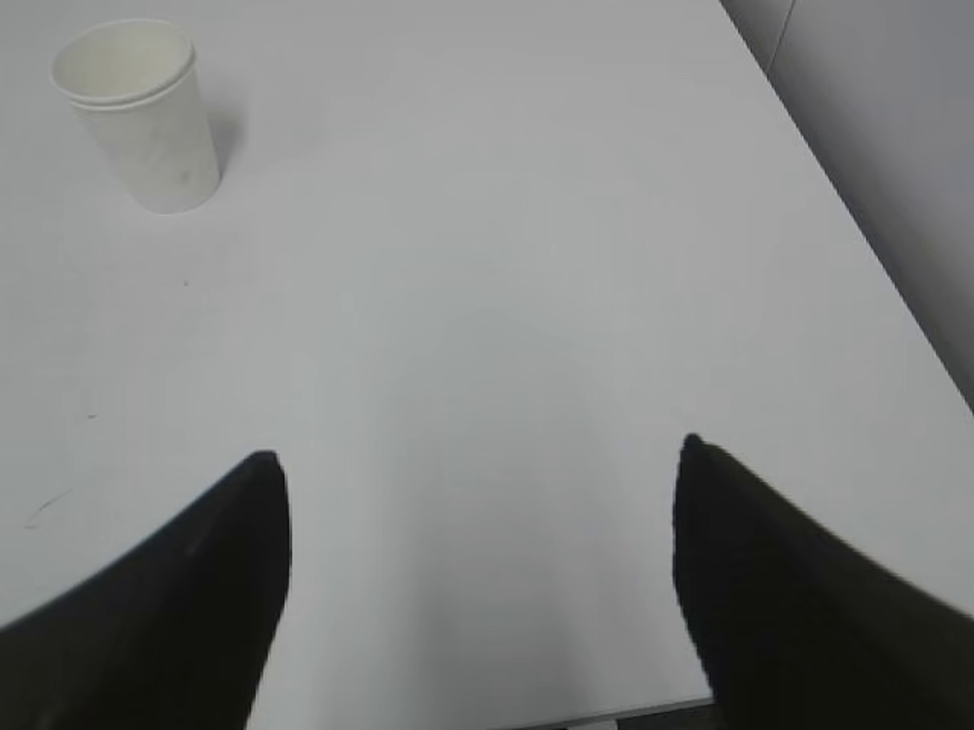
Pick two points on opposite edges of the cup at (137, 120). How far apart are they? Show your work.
True size ≈ 6.2 cm
Edges: (101, 146), (196, 80)
Size in pixels = sqrt((196 - 101)^2 + (146 - 80)^2) = 116 px
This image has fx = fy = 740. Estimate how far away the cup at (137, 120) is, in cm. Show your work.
Depth = focal length * true size / size in pixels = 740 * 6.2 / 116 = 39.6 cm
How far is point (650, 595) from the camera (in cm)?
32.0
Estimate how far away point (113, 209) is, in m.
0.455
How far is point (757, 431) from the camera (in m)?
0.368
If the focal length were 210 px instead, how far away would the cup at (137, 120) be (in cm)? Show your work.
Depth = focal length * true size / size in pixels = 210 * 6.2 / 116 = 11.2 cm
